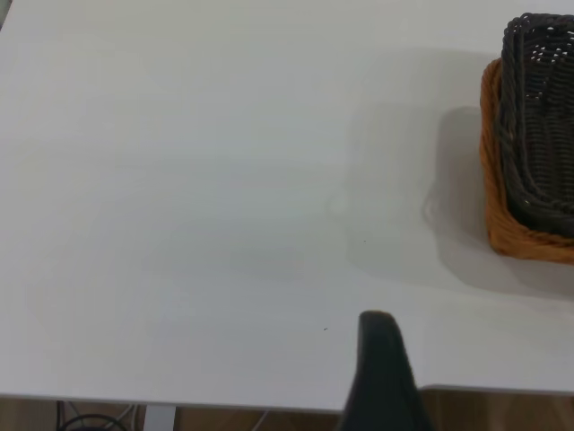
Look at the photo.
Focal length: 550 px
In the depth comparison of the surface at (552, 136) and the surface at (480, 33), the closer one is the surface at (552, 136).
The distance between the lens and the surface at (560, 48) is 50.9 cm.
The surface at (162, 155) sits 54.4 cm from the camera.
